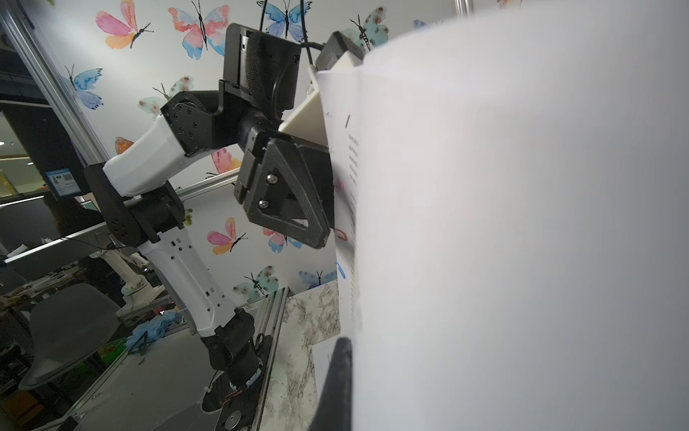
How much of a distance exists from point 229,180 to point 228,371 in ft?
1.486

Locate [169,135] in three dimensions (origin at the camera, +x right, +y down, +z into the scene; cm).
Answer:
(-20.4, -8.4, 27.7)

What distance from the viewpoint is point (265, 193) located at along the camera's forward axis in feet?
0.556

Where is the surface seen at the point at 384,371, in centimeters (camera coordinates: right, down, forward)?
(1.0, 3.8, 6.2)

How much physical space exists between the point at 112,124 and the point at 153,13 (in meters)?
0.281

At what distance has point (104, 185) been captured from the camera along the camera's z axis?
342 mm

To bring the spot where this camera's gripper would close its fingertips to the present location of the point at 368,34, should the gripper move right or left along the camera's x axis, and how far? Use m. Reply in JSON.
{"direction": "right", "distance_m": 0.061}

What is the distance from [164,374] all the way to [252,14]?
35.98 inches

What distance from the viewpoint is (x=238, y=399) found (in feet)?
1.567

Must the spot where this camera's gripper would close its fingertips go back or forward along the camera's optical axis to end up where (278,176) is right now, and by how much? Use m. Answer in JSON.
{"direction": "forward", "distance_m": 0.070}

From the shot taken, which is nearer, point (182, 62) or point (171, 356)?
point (182, 62)

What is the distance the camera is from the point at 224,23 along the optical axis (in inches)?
24.83

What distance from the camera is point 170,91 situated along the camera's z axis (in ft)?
2.101

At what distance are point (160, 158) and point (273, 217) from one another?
0.241 meters

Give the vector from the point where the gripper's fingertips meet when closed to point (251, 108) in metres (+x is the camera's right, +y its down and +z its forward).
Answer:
(-0.101, -0.154, 0.158)

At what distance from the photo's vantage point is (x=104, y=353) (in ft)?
4.462

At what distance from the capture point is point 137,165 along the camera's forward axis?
0.328 meters

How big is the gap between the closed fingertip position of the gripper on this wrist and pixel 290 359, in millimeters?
527

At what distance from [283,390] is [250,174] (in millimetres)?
464

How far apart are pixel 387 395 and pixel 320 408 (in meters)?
0.018

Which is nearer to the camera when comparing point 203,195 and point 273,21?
point 273,21

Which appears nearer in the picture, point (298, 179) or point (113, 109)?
point (298, 179)

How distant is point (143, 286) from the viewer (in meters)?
1.128

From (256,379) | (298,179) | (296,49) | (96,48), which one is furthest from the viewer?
(96,48)

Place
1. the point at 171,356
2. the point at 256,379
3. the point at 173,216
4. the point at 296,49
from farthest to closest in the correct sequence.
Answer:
the point at 171,356, the point at 256,379, the point at 173,216, the point at 296,49

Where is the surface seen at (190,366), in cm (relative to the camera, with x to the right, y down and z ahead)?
(-40.4, 37.0, 62.4)

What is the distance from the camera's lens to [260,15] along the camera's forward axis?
0.639 metres
